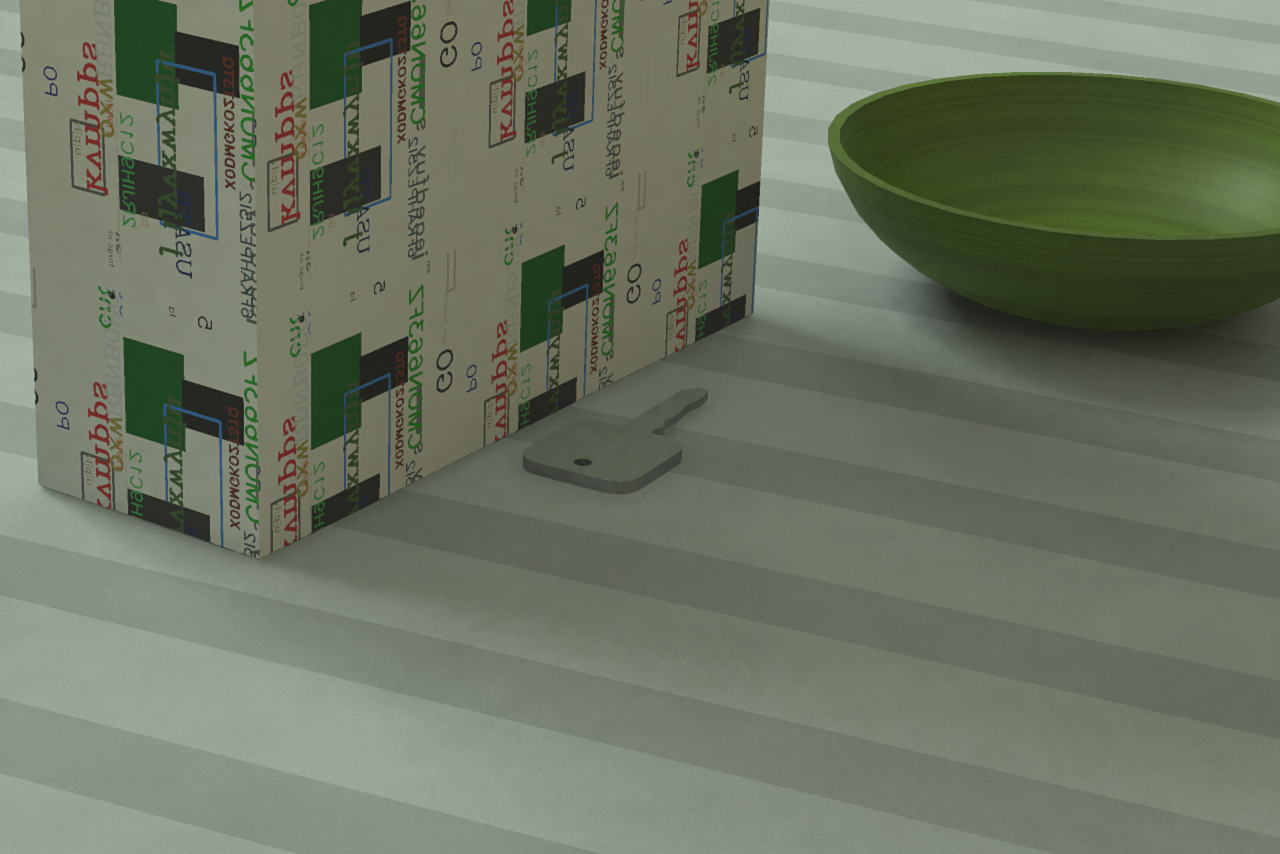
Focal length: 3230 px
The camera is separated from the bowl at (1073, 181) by 84 cm.
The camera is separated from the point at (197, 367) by 62 cm.
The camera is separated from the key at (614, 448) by 68 cm.
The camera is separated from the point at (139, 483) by 64 cm.
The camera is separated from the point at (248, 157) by 60 cm.
